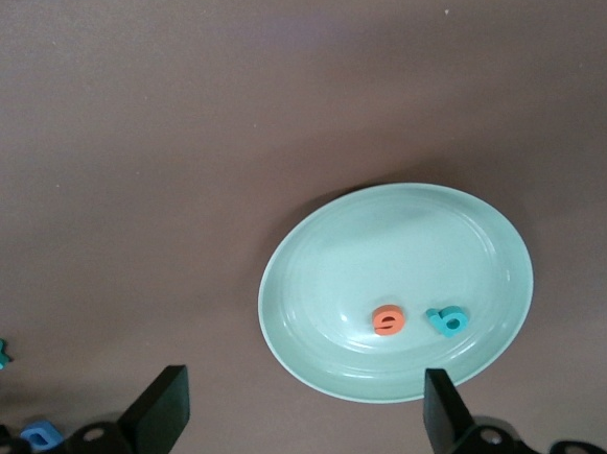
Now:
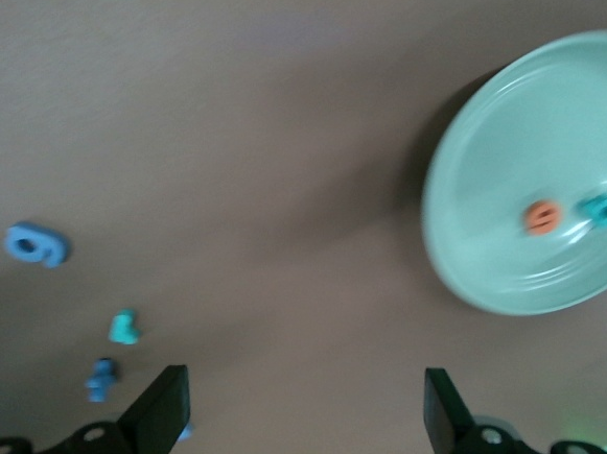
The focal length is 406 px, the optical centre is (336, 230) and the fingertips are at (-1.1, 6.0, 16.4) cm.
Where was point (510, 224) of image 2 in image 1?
[356, 320]
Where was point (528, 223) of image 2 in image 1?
[373, 323]
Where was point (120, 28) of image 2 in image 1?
out of view
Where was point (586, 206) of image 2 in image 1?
[432, 316]
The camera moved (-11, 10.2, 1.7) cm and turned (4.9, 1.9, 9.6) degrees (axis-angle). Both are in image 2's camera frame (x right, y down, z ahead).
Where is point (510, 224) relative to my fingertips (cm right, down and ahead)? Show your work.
Match in image 1: (356, 320)
Lens distortion: small
With the camera's turn undone = (356, 320) rotated by (-4.9, -1.9, -9.6) degrees = (361, 353)
Disparity in x = 361 - 510 = -149 px
Pixels from centre = 361 - 336 = 25 px
Depth = (focal length × move right - pixels from centre × move ahead) / disparity = (406 × (-11) - 25 × 1.7) / (-149) = (-4466 - 42.5) / (-149) = -4508.5 / (-149) = 30.3 cm
Right of the camera = (x - centre x) × depth / focal length = (510 - 336) × 30.3 / 406 = 13.0 cm
Down from the camera = (y - centre y) × depth / focal length = (224 - 230) × 30.3 / 406 = -0.4 cm
Offset = (right, down, depth) - fingertips = (13.0, -0.4, 30.3) - (-1.1, 6.0, 16.4) = (14.1, -6.4, 13.9) cm
Is that point where the fingertips would close? no
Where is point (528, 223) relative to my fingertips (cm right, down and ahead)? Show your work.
Match in image 1: (373, 323)
Lens distortion: small
With the camera's turn undone = (373, 323) rotated by (-4.9, -1.9, -9.6) degrees = (378, 353)
Disparity in x = 378 - 528 = -150 px
Pixels from centre = 378 - 336 = 42 px
Depth = (focal length × move right - pixels from centre × move ahead) / disparity = (406 × (-11) - 42 × 1.7) / (-150) = (-4466 - 71.4) / (-150) = -4537.4 / (-150) = 30.2 cm
Right of the camera = (x - centre x) × depth / focal length = (528 - 336) × 30.2 / 406 = 14.3 cm
Down from the camera = (y - centre y) × depth / focal length = (223 - 230) × 30.2 / 406 = -0.5 cm
Offset = (right, down, depth) - fingertips = (14.3, -0.5, 30.2) - (-1.1, 6.0, 16.4) = (15.4, -6.5, 13.8) cm
Is that point where the fingertips would close? no
